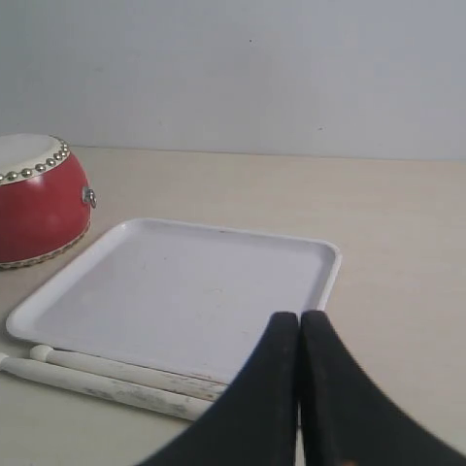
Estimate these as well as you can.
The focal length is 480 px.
**left/right distance from the fingertips to the drumstick seen at (202, 388)**
6.5cm left

**hey which is nearer the gripper tips, the drum or the white plastic tray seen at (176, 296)?**
the white plastic tray

**How much up or down, in gripper terms, separates the jaws' aim from the drumstick seen at (202, 388)?**
16.4cm down

**Looking down the gripper's axis, how far ahead of the tips is the drumstick seen at (202, 388)?**
17.5cm

